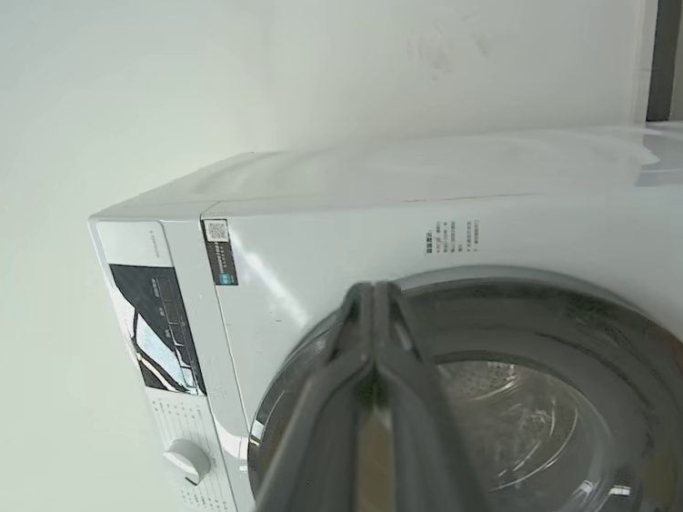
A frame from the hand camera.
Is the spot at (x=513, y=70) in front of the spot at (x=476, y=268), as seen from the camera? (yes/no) no
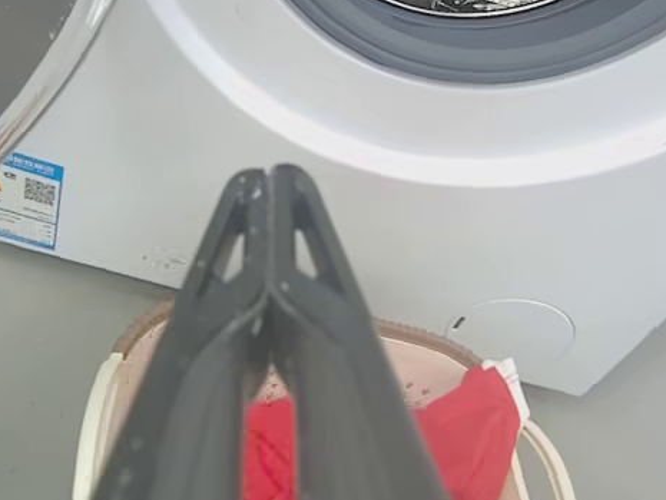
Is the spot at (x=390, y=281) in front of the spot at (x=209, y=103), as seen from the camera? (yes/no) no
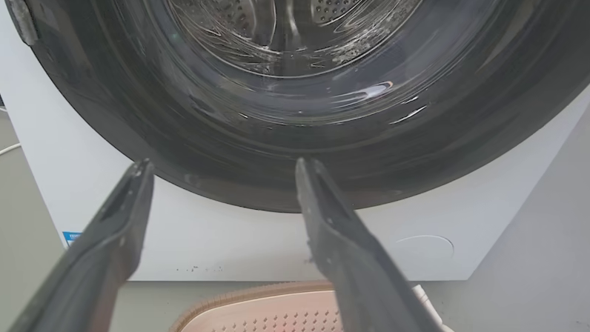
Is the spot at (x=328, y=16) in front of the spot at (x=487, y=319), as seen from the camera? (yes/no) yes
